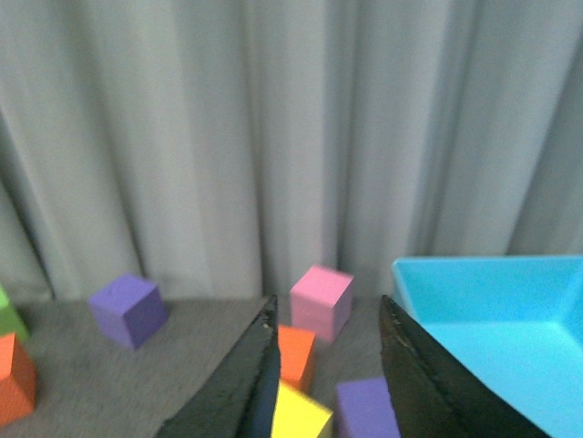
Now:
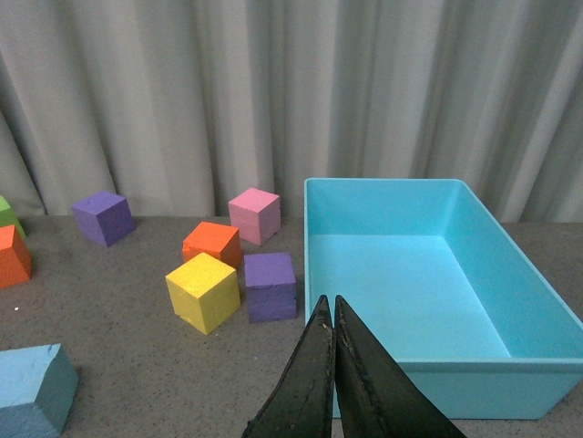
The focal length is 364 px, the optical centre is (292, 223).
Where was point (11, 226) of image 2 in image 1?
[10, 336]
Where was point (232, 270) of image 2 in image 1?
[328, 415]
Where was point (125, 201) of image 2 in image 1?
[156, 289]
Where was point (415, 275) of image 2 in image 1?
[552, 391]
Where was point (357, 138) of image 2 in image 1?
[439, 199]
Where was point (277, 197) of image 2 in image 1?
[350, 280]
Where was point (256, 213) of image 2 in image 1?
[330, 307]
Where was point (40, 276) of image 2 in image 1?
[48, 403]
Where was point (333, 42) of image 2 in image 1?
[430, 90]
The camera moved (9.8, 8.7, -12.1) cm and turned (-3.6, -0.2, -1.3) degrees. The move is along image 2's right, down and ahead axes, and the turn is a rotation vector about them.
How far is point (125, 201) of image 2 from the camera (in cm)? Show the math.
Same point in image 1: (156, 289)
Lens distortion: small
With the camera's turn undone = (156, 289) rotated by (3.6, 0.2, 1.3) degrees = (157, 263)
Parallax in y = 263 - 201 = 62 px
Pixels from centre = 263 - 223 = 40 px
Depth = (focal length · move down - pixels from centre · move ahead) / parallax = (364 · 8.7 - 40 · (-12.1)) / 62 = (3166.8 - (-484)) / 62 = 3650.8 / 62 = 58.9 cm
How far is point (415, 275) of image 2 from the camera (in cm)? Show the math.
Same point in image 1: (552, 391)
Lens distortion: small
With the camera's turn undone = (552, 391) rotated by (3.6, 0.2, 1.3) degrees = (543, 370)
Parallax in x = 543 - 415 = 128 px
Pixels from centre = 543 - 292 = 251 px
Depth = (focal length · move right - pixels from centre · move ahead) / parallax = (364 · 9.8 - 251 · (-12.1)) / 128 = (3567.2 - (-3037.1)) / 128 = 6604.3 / 128 = 51.6 cm
